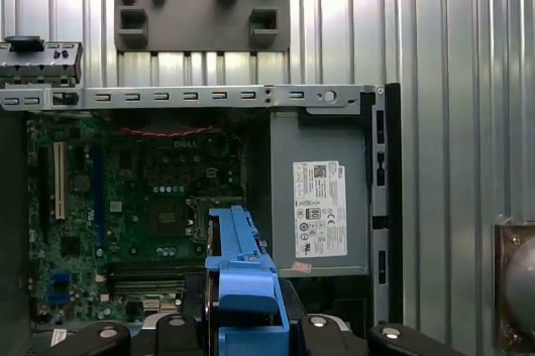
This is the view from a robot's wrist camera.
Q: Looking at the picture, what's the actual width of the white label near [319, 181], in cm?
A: From the image, the width of the white label near [319, 181] is estimated at 4.2 centimetres.
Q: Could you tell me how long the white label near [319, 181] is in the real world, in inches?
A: The overall length of the white label near [319, 181] works out to 3.0 inches.
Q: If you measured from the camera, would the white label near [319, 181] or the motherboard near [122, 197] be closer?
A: Of the white label near [319, 181] and the motherboard near [122, 197], the shallower in depth is the white label.
